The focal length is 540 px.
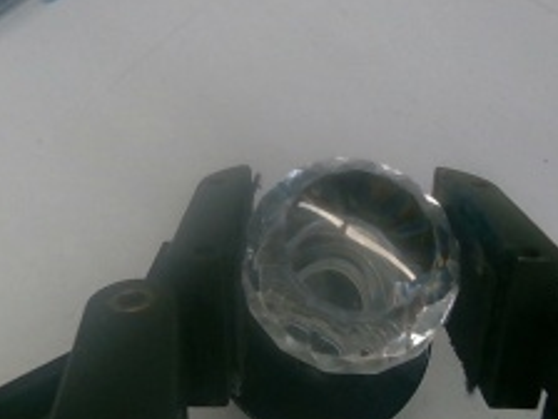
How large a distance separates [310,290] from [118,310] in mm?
31

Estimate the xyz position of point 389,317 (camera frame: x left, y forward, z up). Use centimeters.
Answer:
(-1.8, 8.6, -1.7)

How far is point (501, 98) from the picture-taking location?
0.189 meters

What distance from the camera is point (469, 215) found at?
8.9cm

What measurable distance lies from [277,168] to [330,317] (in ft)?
0.303

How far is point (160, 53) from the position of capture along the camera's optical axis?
0.191m

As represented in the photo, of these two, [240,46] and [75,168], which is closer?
[75,168]

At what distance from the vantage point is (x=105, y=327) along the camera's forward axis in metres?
0.069

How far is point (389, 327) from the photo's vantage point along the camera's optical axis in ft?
0.280

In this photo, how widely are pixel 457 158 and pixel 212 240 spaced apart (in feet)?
0.395

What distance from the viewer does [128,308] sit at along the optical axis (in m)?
0.073

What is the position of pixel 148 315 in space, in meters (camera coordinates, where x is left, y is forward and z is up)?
(0.017, 0.071, -0.014)

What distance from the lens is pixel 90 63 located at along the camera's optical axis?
0.617ft

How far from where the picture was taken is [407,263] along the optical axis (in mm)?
89

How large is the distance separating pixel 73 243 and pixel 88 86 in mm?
57

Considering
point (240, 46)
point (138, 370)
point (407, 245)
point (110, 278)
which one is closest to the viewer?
point (138, 370)

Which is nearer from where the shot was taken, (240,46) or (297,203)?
(297,203)

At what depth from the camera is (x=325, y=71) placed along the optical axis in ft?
0.627

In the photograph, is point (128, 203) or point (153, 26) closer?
point (128, 203)

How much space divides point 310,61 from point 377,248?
0.388ft

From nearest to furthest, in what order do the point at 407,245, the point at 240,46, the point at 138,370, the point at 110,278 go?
the point at 138,370 < the point at 407,245 < the point at 110,278 < the point at 240,46

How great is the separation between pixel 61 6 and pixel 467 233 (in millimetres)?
174

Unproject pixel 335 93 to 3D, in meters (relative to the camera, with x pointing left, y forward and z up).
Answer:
(-0.020, 0.187, 0.040)
